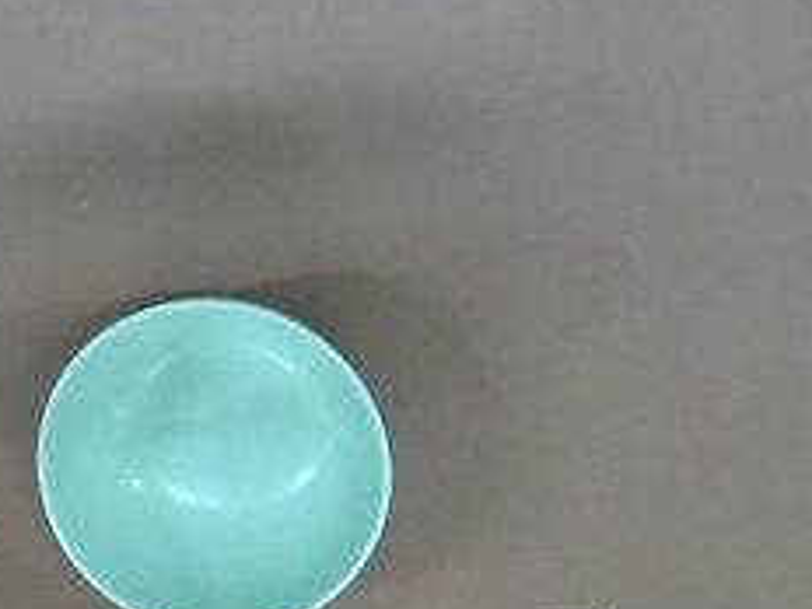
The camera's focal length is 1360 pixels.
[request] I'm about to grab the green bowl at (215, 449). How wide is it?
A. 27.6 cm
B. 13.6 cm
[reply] B
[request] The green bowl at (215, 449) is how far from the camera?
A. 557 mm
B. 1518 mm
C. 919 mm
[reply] A
